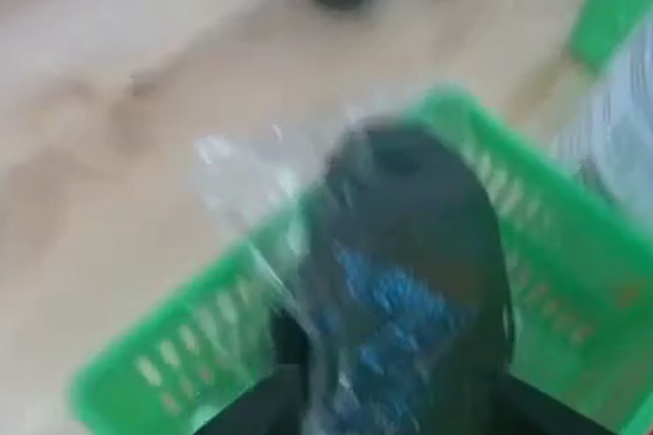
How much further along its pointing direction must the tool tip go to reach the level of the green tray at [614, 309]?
about 0.093 m
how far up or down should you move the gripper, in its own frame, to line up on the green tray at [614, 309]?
down 0.020 m
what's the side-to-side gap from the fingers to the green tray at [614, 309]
right 0.085 m
